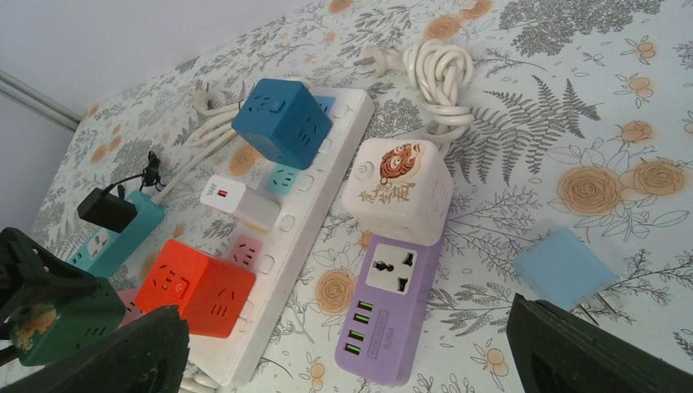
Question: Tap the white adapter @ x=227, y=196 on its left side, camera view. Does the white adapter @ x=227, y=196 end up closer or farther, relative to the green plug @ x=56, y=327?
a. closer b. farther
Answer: b

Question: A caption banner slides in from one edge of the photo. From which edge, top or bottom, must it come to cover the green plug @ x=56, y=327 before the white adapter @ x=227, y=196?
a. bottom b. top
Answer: a

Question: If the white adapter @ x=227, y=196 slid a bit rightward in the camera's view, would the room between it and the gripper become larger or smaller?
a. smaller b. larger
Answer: a

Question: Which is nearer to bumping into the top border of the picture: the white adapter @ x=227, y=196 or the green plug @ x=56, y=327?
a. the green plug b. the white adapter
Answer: b

